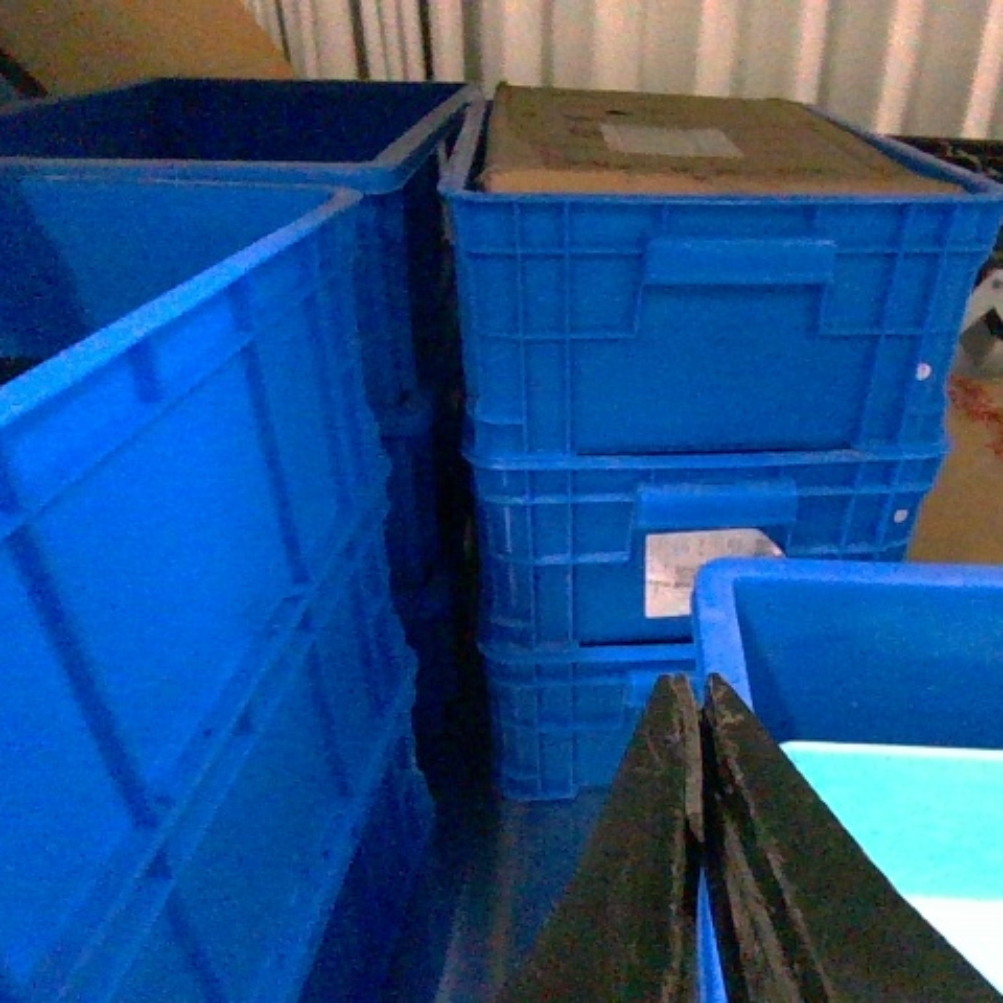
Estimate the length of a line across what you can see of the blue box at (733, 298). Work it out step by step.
Real size ≈ 29.9 cm
Edges: (458, 279), (962, 315)
Size in the image = √((962 - 458)² + (315 - 279)²) = 505 px
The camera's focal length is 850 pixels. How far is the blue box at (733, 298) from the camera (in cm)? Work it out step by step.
Distance from the camera = focal length · real size / size in the image = 850 · 29.9 / 505 = 50.3 cm
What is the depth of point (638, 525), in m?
0.54
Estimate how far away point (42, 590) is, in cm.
22.8
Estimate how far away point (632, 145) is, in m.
0.59
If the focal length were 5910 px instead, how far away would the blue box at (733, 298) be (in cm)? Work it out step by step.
Distance from the camera = focal length · real size / size in the image = 5910 · 29.9 / 505 = 349.9 cm
